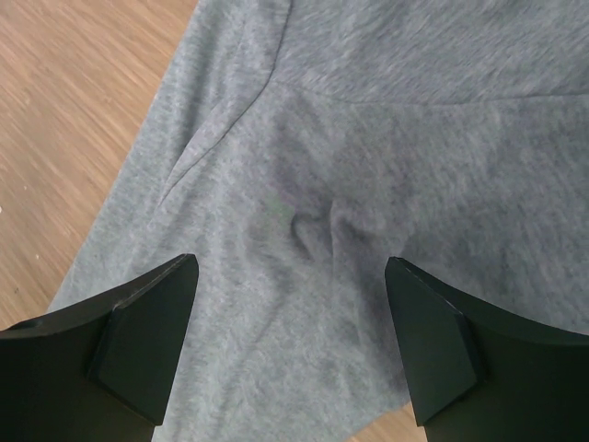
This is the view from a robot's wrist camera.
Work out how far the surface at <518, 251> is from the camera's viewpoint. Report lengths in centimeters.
14.3 centimeters
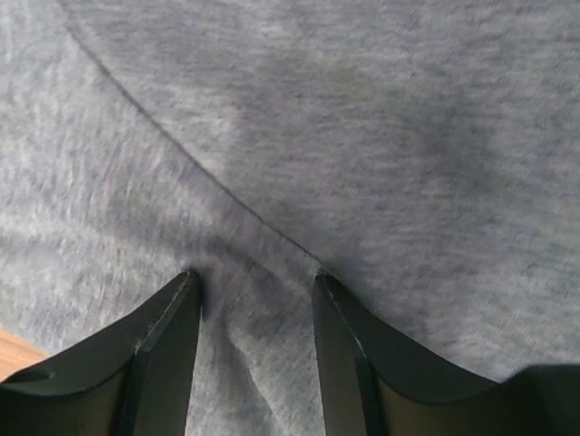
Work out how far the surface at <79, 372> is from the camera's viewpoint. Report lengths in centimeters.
7.5 centimeters
